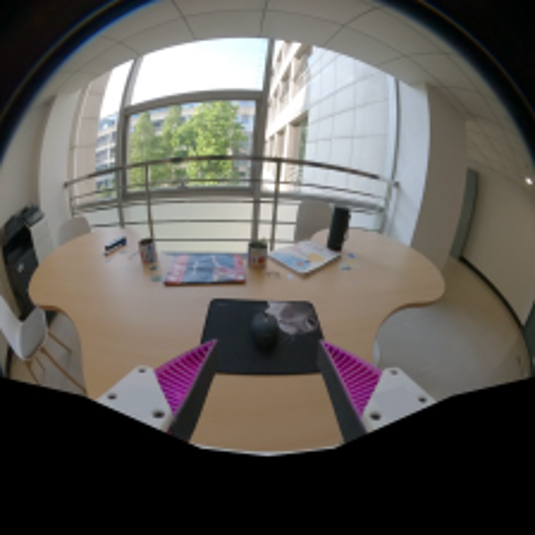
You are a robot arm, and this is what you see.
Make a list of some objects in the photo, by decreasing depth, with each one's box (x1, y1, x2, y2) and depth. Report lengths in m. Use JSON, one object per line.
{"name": "white chair", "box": [294, 201, 332, 241], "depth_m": 1.654}
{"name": "black cylindrical speaker", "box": [327, 205, 351, 251], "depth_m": 0.898}
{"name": "magazine", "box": [270, 241, 342, 275], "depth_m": 0.858}
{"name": "black stapler", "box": [105, 236, 127, 256], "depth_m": 0.822}
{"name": "mug", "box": [248, 241, 268, 268], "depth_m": 0.733}
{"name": "magazine", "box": [165, 253, 246, 287], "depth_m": 0.717}
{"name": "mug", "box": [139, 239, 158, 265], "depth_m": 0.703}
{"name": "black mouse pad", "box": [201, 299, 322, 375], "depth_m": 0.519}
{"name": "black computer mouse", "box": [251, 313, 279, 349], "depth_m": 0.464}

